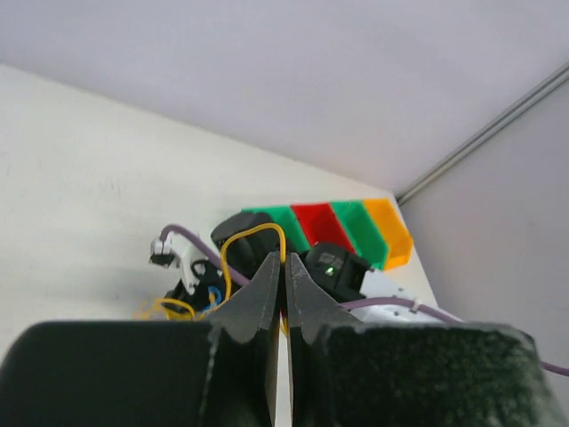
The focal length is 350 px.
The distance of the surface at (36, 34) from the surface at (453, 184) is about 41 in.
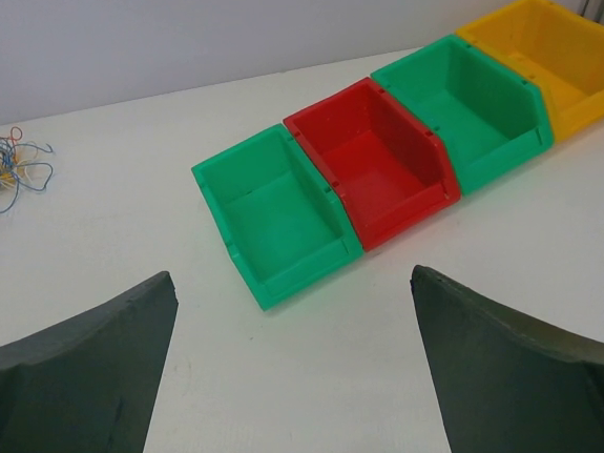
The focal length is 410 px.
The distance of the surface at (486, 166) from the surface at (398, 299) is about 7 in.
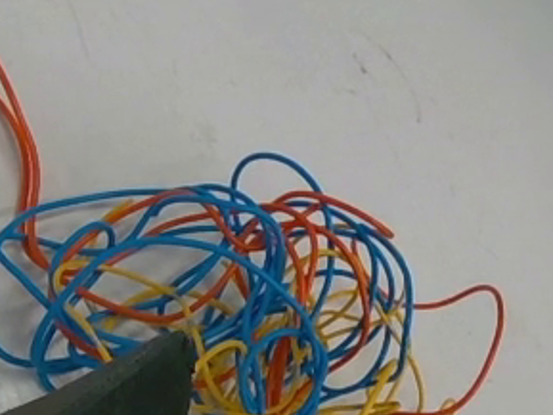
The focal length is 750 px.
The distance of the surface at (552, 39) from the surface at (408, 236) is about 6 in.
